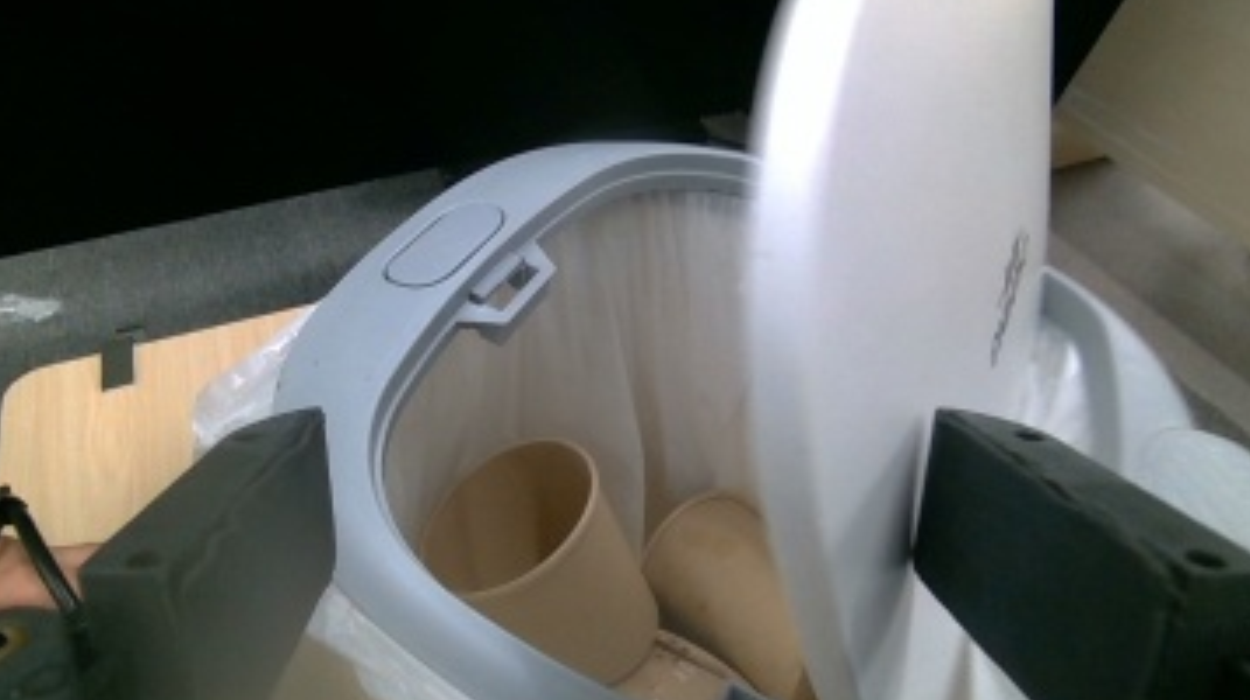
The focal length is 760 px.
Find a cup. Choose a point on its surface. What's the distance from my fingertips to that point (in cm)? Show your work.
Where the fingertips would meet: pixel (615, 446), depth ≈ 11.2 cm
Cup: pixel (558, 575), depth ≈ 25.8 cm
Forward = object depth - fingertip depth = 25.8 - 11.2 = 14.6 cm
Right of the fingertips ≈ -0.8 cm
Down from the fingertips ≈ 5.3 cm
Total distance = √(forward² + right² + down²) = √(14.6² + (-0.8)² + 5.3²) = 15.6 cm
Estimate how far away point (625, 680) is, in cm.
30.7
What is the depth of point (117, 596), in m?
0.063
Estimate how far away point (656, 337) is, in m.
0.295
